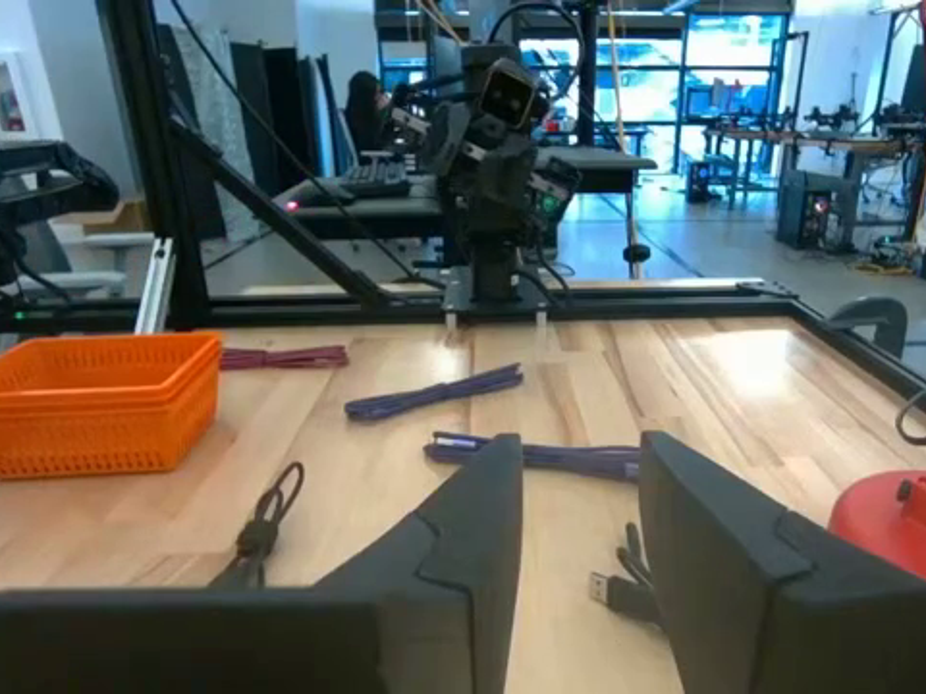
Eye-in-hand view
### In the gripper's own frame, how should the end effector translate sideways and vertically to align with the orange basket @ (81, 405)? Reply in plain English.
It's 12.0 inches to the left and 4.8 inches down in the gripper's frame.

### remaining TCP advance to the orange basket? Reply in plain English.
10.8 inches.

